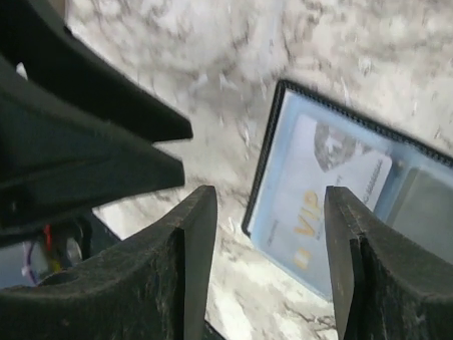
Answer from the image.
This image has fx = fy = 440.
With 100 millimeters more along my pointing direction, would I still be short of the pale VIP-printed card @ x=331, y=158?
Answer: No.
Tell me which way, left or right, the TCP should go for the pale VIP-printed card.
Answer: Right.
